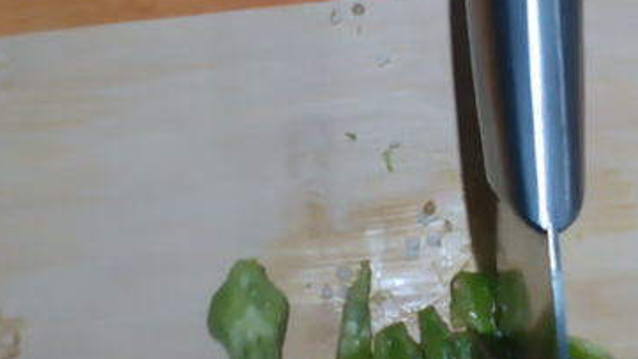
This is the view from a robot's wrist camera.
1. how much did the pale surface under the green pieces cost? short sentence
Can't tell its price from the photo.
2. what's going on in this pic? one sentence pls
A knife with a shiny metal handle is over a pale wooden cutting board with chopped green vegetable pieces along the bottom.
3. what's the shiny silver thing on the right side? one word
Knife
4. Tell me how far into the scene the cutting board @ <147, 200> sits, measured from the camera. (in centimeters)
Roughly 24.4 cm.
